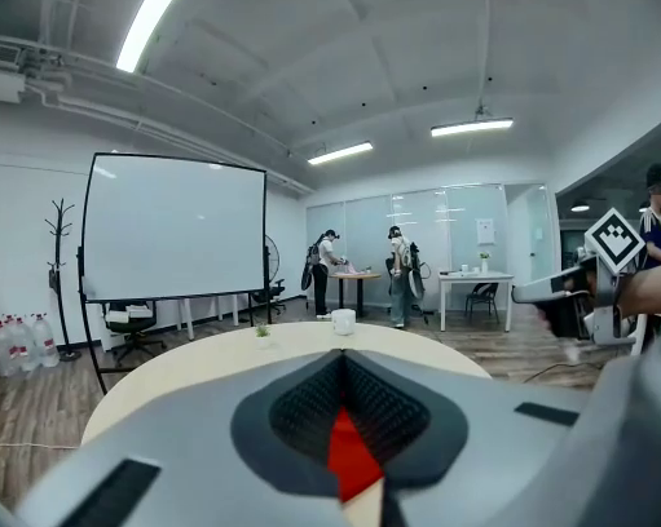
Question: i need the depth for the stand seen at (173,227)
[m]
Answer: The distance between the lens and the stand seen at (173,227) is 1.00 m.

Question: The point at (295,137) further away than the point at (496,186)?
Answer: Yep

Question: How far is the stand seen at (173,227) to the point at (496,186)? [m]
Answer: distance from the stand seen at (173,227) to the point at (496,186) is roughly 4.53 m

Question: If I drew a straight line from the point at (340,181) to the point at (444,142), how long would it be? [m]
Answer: distance from the point at (340,181) to the point at (444,142) is roughly 2.43 m

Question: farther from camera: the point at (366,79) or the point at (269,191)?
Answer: Between the point at (366,79) and the point at (269,191), the greater distance from the camera belongs to the point at (269,191).

